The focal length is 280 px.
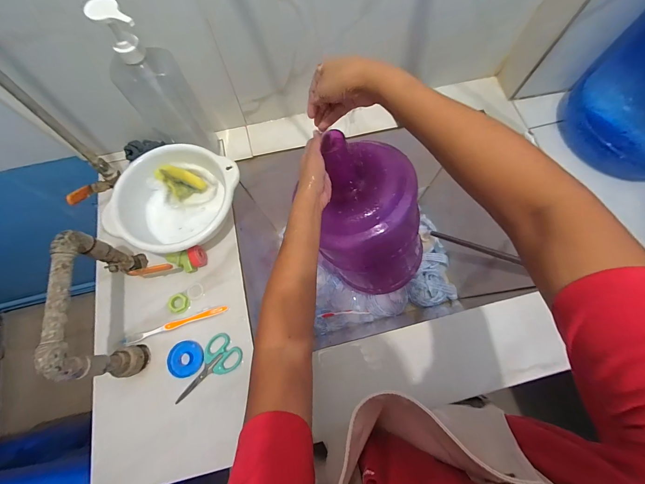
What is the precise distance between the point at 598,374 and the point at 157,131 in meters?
0.650

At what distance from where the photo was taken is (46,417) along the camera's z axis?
130.0 cm

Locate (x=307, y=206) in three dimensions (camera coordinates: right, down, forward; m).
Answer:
(-0.022, -0.052, 0.406)

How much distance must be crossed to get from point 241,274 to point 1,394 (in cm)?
155.2

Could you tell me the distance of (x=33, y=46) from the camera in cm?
40.6

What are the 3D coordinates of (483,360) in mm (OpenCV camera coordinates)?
(268, 198, 462)

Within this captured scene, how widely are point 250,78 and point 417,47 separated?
1.070 ft

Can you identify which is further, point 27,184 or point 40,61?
point 27,184

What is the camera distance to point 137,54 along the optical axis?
15.19 inches

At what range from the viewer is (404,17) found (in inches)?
18.75

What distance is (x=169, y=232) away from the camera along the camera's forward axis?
0.524 m

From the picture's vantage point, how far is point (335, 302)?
2.825 ft

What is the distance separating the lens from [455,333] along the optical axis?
18.75 inches

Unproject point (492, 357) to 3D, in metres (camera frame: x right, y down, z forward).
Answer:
(0.285, 0.193, 0.464)

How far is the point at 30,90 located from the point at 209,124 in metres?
0.270

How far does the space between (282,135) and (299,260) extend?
0.356m

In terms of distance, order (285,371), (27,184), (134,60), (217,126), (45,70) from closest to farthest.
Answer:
1. (285,371)
2. (134,60)
3. (45,70)
4. (217,126)
5. (27,184)

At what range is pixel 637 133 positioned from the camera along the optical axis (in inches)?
21.48

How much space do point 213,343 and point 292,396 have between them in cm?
25.1

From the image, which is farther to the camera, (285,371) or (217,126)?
(217,126)

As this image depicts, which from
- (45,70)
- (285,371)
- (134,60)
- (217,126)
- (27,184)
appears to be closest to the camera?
(285,371)

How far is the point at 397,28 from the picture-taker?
1.606 ft
